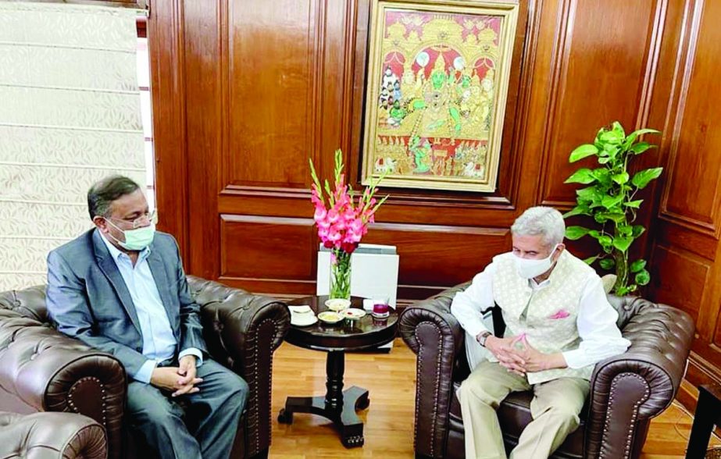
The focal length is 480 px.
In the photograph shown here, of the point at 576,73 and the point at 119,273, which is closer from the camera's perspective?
the point at 119,273

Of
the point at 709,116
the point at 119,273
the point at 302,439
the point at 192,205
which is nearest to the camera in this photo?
the point at 119,273

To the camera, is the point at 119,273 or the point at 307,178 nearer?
the point at 119,273

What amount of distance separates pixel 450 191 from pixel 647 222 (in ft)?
4.27

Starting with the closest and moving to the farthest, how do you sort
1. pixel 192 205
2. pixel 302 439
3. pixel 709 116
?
pixel 302 439, pixel 709 116, pixel 192 205

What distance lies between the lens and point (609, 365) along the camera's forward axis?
1.58m

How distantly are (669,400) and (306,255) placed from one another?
2.18m

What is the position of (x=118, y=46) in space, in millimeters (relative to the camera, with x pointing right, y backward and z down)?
(-1492, -2934, -1129)

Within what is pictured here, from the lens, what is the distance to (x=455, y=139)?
3.06 meters

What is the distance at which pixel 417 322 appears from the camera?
6.17ft

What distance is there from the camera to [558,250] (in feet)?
5.73

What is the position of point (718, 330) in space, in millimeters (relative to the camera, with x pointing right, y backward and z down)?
(1829, -2434, 517)

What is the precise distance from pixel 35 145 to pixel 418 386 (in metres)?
2.76

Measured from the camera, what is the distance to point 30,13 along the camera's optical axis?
2844 mm

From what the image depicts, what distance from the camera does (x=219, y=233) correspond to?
10.4 feet

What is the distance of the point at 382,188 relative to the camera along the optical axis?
3.15 m

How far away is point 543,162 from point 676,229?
86cm

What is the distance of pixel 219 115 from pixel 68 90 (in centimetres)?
93

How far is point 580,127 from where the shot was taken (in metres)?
3.03

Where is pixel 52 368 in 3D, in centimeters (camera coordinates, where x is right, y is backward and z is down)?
(-81, -125, 37)

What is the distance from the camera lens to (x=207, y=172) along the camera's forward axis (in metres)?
3.09

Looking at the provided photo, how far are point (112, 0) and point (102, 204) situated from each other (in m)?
1.97

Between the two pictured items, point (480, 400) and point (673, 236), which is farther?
point (673, 236)
